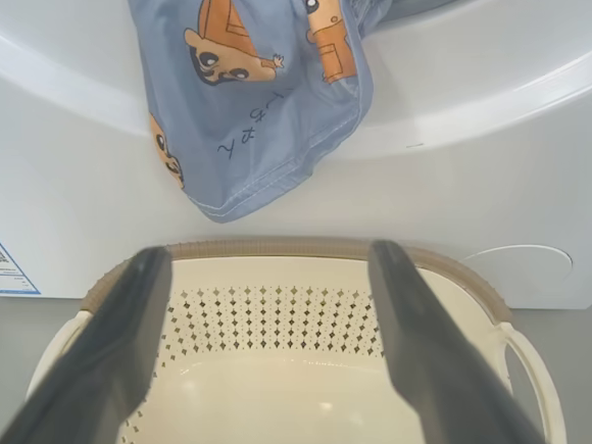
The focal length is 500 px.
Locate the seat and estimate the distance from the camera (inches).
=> I can't tell, because I don't see any seat.
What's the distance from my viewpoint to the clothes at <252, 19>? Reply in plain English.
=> 8.7 inches.
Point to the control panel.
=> This photo doesn't show any control panel.
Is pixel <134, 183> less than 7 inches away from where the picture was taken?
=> No.
